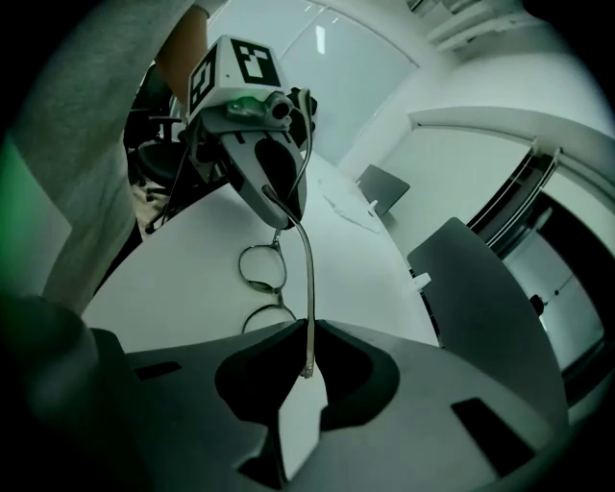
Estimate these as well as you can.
<question>Which is closest to the camera between the point at (253, 193) and the point at (398, 197)?</question>
<answer>point at (253, 193)</answer>
<question>The point at (261, 263) — depth? Measure in inches. Number only.</question>
<answer>6.6</answer>
<question>The point at (179, 295) is how far from the camera? Measure in inches. Number only.</question>
<answer>3.8</answer>
<question>The point at (216, 286) or the point at (430, 257): which one is farther away from the camera?</question>
<answer>point at (430, 257)</answer>
<question>dist the point at (261, 263) to the point at (179, 295)? Measure in inches. Number only.</question>
<answer>3.6</answer>
<question>camera to the point at (329, 116) distance pls
Measure in inches. Number only.</question>
<answer>49.1</answer>
